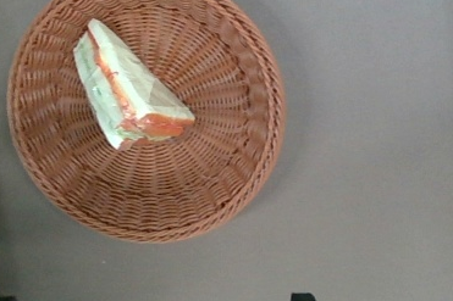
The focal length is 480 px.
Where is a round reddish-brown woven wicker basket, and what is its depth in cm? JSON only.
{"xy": [173, 189], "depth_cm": 55.7}
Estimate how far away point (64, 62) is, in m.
0.532
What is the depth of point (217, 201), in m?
0.527
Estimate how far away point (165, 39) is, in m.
0.518
